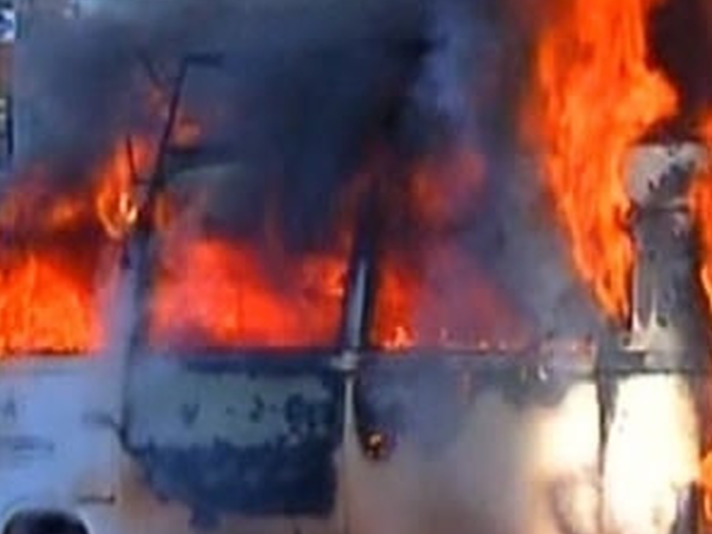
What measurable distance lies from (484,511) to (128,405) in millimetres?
1716

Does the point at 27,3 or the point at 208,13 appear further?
the point at 27,3

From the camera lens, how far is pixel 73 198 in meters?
14.2

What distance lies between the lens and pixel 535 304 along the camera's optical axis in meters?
12.3

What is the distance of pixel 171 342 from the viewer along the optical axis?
13.4 m

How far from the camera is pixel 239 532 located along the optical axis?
13.1 meters

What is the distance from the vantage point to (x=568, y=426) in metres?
12.2

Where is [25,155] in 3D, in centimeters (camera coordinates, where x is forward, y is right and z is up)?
(1466, -131, 44)

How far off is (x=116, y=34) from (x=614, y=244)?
2.94 meters

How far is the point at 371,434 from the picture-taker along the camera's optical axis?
41.6 feet

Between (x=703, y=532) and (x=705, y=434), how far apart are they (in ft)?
1.06

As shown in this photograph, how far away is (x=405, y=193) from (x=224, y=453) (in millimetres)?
1155

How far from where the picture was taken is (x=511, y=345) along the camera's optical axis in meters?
12.4

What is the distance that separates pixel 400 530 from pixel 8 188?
2841 millimetres

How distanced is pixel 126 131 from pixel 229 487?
166 centimetres

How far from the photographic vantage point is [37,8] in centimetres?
2307

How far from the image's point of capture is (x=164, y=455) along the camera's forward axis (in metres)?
13.3

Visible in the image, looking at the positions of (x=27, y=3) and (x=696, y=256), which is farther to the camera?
(x=27, y=3)

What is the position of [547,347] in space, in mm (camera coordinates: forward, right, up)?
(12264, 636, -268)

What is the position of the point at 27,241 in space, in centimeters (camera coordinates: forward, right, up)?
(1433, -127, 10)
